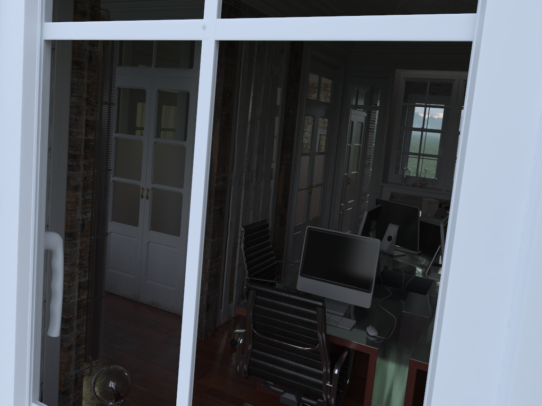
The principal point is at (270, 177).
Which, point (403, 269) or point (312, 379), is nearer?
point (312, 379)

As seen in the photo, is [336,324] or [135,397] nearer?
[336,324]

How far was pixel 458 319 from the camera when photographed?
1.28ft

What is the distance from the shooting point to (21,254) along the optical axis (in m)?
0.65

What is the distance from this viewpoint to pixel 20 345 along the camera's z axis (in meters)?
0.67

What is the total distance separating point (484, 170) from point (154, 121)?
4199 mm

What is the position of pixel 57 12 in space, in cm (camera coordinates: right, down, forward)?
(-110, -84, 241)

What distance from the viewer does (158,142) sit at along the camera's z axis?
4.36 meters

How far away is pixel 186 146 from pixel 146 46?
103 cm

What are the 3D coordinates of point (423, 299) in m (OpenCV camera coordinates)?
(1.06, 0.85, 3.25)

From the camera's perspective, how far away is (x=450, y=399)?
398mm

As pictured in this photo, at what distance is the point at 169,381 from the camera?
3269mm

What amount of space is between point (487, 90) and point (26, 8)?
0.57 meters

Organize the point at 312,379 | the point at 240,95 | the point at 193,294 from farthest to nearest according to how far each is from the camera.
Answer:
the point at 240,95, the point at 312,379, the point at 193,294

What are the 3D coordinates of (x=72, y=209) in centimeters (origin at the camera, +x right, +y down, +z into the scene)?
(-112, 18, 264)

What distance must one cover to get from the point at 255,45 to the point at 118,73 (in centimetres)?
139

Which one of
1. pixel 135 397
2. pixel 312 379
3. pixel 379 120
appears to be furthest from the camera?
pixel 379 120

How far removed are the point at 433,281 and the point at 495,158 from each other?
11.8ft

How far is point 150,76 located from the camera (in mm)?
4334

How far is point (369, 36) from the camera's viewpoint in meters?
0.43

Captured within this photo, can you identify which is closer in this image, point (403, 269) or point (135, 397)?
point (135, 397)

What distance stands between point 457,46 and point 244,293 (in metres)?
3.85

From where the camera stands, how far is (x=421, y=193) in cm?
602
